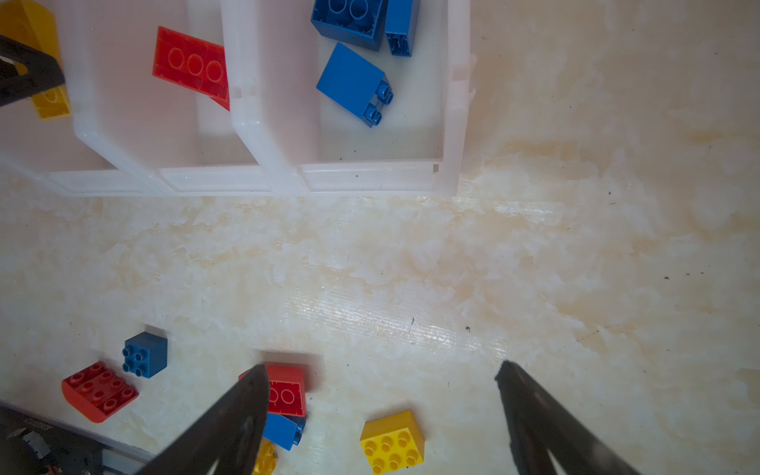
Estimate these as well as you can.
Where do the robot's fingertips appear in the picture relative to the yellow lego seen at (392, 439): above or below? Above.
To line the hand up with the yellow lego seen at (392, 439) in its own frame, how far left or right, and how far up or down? 0.4 inches right and 6.5 inches down.
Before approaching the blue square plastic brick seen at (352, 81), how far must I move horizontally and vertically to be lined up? 0.7 inches left and 3.5 inches up.
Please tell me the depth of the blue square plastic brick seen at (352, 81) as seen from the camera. About 7.0 inches.
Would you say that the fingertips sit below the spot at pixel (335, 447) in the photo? No.
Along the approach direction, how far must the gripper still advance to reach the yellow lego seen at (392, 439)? About 2.5 inches.
